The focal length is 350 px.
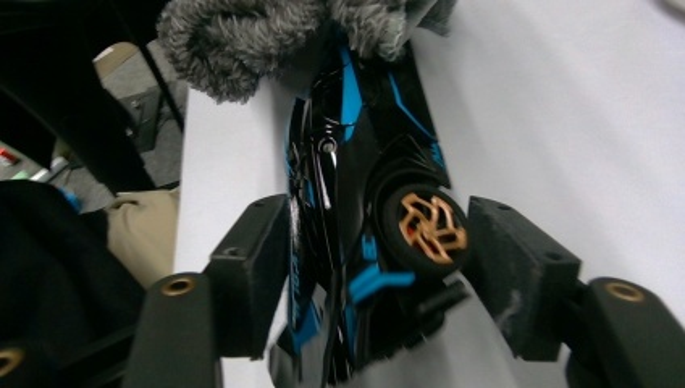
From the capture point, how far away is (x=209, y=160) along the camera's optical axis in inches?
7.09

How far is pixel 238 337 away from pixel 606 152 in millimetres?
160

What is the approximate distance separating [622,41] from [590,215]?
111mm

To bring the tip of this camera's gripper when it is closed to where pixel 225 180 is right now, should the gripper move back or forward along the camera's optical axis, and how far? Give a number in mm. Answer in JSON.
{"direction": "forward", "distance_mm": 60}

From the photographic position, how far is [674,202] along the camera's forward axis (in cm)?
13.2

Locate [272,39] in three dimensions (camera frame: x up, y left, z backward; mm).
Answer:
(47, 21, -106)

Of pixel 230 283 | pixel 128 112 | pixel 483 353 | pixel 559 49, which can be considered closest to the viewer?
pixel 230 283

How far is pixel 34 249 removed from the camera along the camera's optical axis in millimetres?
225

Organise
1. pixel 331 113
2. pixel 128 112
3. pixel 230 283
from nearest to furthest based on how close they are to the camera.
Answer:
1. pixel 230 283
2. pixel 331 113
3. pixel 128 112

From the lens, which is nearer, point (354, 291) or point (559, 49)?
point (354, 291)

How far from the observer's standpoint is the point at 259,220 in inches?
3.23

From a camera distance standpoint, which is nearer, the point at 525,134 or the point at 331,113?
the point at 331,113

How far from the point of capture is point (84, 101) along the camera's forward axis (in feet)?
1.167

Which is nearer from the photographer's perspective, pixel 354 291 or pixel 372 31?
pixel 354 291

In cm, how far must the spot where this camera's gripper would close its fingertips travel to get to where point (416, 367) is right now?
5.4

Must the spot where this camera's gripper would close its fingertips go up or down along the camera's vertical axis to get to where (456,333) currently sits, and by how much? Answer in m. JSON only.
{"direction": "down", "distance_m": 0.041}

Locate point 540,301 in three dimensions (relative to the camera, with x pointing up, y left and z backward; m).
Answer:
(-0.021, -0.038, -0.067)

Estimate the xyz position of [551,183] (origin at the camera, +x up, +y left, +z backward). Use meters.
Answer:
(0.004, -0.086, -0.144)

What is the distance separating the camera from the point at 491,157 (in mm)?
155

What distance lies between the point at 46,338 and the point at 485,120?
0.866 ft

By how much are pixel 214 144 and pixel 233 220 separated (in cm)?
5.1

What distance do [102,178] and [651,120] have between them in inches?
20.64

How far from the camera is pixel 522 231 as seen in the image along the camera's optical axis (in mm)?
76

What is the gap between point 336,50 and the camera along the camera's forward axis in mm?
113

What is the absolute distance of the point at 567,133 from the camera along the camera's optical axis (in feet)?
0.511

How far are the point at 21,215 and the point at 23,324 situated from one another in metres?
0.084

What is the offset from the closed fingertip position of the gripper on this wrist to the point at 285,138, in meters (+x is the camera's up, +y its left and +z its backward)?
(0.035, 0.038, -0.068)
